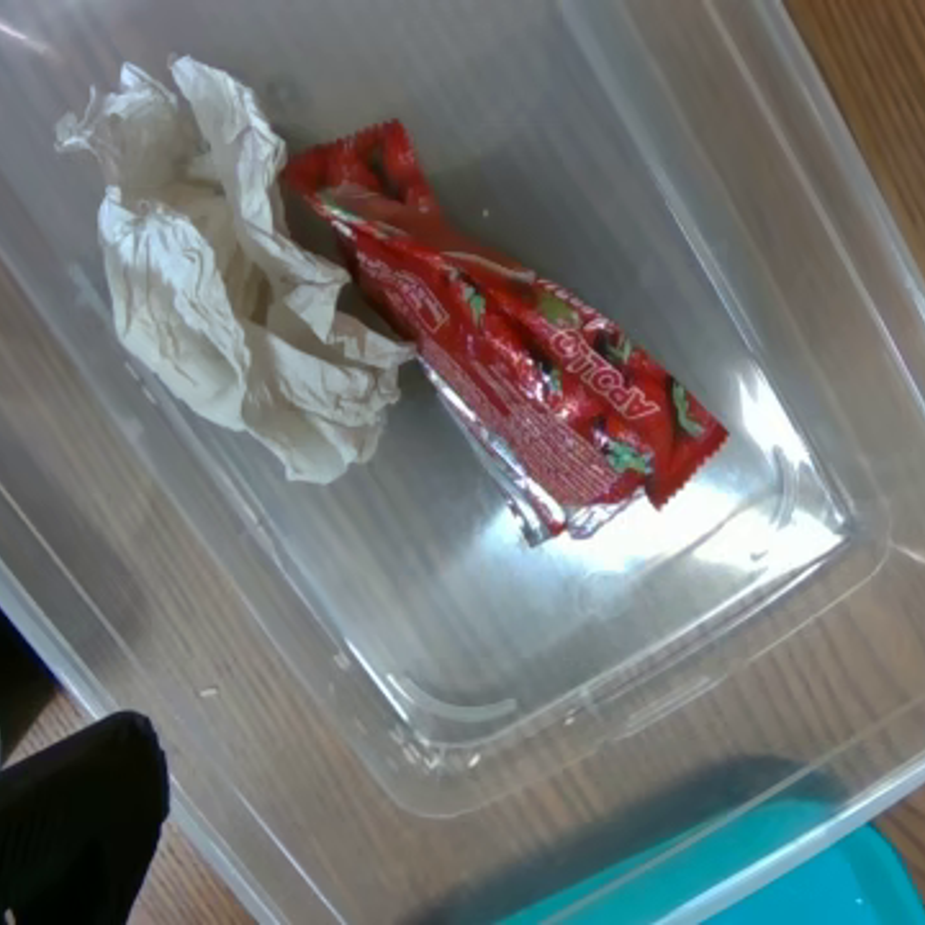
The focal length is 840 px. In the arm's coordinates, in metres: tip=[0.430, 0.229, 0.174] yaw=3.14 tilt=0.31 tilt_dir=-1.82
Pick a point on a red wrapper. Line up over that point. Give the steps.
Red wrapper: at (594, 435)
Where the gripper would land: (524, 498)
Offset right in the image ~ 0.018 m
Offset up in the image ~ 0.021 m
Image right, in the arm's axes = (cos(yaw), sin(yaw)) = (cos(3.14), sin(3.14)) = (-1.000, 0.002)
Image up, in the arm's axes = (-sin(yaw), cos(yaw)) = (-0.002, -1.000)
Move = offset right * image right + offset up * image up = 0.018 * (-1.000, 0.002) + 0.021 * (-0.002, -1.000) = (-0.018, -0.021) m
Target = tip + move = (0.430, 0.229) + (-0.018, -0.021) = (0.412, 0.208) m
Length of the move = sqrt((-0.018)**2 + (-0.021)**2) = 0.028 m
Lined up before moving (within 0.02 m)? 0.028 >= 0.02, so no
